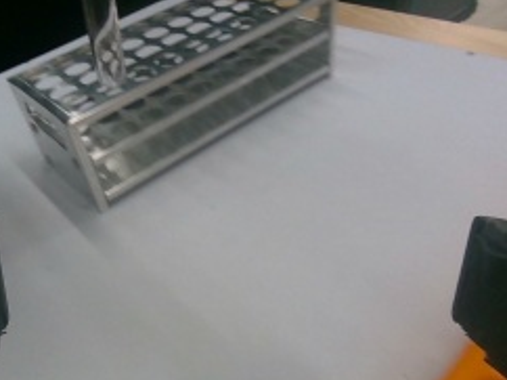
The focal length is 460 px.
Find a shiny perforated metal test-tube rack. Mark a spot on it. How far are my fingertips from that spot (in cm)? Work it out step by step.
Where the fingertips would meet: pixel (232, 263), depth ≈ 11.2 cm
Shiny perforated metal test-tube rack: pixel (229, 51), depth ≈ 32.0 cm
Forward = object depth - fingertip depth = 32.0 - 11.2 = 20.8 cm
Right of the fingertips ≈ 1.5 cm
Down from the fingertips ≈ -13.7 cm
Distance = √(forward² + right² + down²) = √(20.8² + 1.5² + (-13.7)²) = 25.0 cm
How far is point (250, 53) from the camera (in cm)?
35.2
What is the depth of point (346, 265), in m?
0.26
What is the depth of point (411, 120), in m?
0.34
